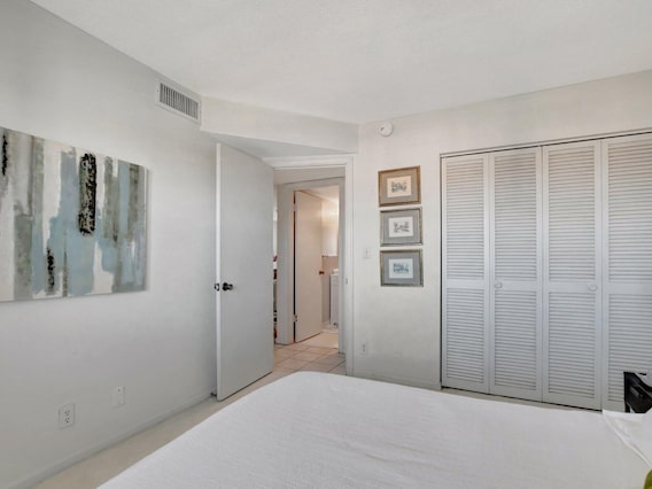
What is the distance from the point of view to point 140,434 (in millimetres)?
2329

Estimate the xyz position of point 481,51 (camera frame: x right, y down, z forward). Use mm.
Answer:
(983, -1220, 2199)

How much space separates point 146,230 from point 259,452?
1.90 m

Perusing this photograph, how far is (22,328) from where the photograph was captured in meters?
1.78

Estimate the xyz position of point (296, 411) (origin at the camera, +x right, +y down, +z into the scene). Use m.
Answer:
(-0.11, 0.62, 1.29)

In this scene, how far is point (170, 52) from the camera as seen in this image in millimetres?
2247

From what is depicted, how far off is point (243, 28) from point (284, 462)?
6.94 feet

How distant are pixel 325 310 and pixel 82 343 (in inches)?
173

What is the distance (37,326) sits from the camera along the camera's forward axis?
1835 mm

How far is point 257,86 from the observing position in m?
2.67

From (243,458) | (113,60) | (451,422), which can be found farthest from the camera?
(113,60)

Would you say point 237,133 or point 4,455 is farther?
point 237,133

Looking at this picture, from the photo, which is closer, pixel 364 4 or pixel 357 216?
pixel 364 4

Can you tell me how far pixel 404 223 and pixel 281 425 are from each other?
7.70 ft

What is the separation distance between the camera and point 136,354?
233 centimetres

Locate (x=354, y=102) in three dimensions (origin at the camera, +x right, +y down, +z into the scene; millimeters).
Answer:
(239, -1193, 2945)

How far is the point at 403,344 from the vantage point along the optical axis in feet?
10.5

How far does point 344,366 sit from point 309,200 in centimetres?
253

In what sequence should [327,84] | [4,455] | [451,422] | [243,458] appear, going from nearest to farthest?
[243,458]
[451,422]
[4,455]
[327,84]

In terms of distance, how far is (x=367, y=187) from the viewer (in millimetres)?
3375

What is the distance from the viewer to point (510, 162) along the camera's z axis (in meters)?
2.87

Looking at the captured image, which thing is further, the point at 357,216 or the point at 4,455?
the point at 357,216

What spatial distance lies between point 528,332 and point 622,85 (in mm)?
1948
